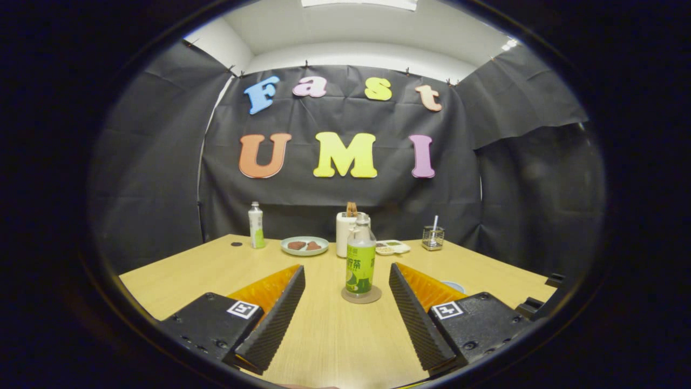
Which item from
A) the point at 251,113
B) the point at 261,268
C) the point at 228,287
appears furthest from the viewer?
the point at 251,113

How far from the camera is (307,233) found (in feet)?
2.707

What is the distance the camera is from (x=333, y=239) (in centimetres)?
83.8

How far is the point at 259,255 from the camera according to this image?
525 mm

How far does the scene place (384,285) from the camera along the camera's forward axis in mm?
374

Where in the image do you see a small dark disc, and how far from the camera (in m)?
(236, 244), 0.595 m

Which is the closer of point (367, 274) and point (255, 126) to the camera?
point (367, 274)

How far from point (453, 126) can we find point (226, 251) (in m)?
1.487

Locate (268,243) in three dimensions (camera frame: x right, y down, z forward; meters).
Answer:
(-0.363, 0.229, 0.683)

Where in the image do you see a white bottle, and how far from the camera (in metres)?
[256, 226], 0.589 metres

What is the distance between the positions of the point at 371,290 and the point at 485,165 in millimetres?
1103

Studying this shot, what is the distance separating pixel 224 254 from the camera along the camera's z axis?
0.469 meters

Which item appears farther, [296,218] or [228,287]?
[296,218]

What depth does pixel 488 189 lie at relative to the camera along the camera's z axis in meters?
0.850

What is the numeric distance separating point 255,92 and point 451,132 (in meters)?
1.347

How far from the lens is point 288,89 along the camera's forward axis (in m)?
0.835

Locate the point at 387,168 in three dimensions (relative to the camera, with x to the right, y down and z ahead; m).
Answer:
(0.194, -0.173, 0.879)

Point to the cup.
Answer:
(453,286)

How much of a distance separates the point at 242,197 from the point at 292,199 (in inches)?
11.10

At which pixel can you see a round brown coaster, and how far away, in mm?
[373, 296], 320 mm

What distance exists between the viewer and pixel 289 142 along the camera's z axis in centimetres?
83.4

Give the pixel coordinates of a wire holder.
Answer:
(433, 236)

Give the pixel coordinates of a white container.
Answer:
[345,233]
